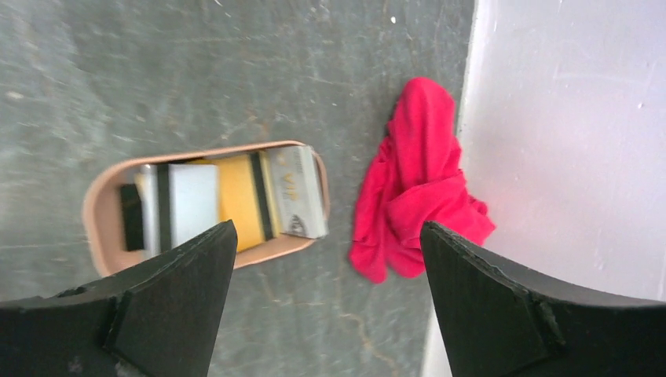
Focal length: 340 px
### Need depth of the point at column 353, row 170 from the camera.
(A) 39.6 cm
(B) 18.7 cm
(A)

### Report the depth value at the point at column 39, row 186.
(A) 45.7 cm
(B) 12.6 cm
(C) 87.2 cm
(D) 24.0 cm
(D)

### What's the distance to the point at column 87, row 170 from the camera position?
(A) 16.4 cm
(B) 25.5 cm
(B)

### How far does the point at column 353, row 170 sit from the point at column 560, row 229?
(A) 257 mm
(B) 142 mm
(A)

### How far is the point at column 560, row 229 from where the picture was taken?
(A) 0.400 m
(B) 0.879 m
(A)

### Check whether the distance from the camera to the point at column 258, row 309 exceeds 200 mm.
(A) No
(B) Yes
(B)

